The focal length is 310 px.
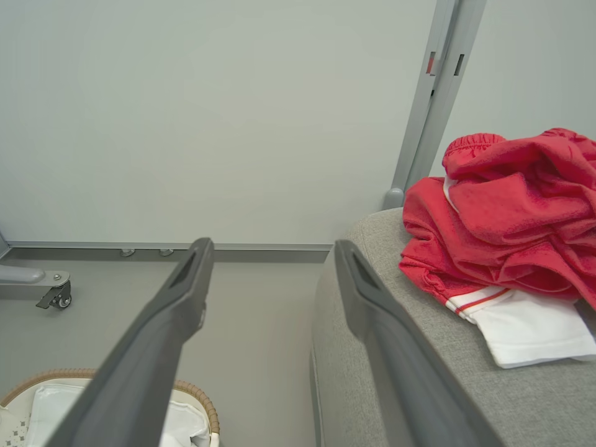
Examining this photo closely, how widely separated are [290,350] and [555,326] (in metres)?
0.46

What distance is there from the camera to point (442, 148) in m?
0.66

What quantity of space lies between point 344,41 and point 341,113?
122mm

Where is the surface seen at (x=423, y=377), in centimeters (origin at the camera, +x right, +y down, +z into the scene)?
(2.5, 3.1, 6.4)

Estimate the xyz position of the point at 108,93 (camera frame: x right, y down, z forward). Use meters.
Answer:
(-0.357, -0.247, 0.533)

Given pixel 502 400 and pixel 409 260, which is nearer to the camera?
pixel 502 400

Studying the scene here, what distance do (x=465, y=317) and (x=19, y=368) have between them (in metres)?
0.76

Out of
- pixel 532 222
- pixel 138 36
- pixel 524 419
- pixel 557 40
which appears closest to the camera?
pixel 524 419

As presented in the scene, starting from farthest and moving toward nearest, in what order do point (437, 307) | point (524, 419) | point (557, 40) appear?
point (557, 40), point (437, 307), point (524, 419)

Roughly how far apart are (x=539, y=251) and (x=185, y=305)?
262 millimetres

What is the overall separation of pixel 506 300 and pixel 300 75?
47.2cm

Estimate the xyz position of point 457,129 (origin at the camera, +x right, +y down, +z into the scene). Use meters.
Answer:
(0.318, -0.188, 0.640)

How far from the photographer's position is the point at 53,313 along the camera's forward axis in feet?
2.07

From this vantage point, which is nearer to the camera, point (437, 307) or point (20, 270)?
point (437, 307)

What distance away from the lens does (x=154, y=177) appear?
0.64 m

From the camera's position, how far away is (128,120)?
0.56m

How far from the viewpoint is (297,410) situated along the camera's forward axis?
1.712ft

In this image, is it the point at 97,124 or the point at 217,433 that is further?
the point at 97,124

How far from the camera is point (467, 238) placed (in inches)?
10.64

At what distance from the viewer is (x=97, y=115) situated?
0.55 metres

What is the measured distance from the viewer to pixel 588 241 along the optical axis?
0.771 ft

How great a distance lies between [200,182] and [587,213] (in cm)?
60.3

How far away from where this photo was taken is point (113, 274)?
0.74 meters
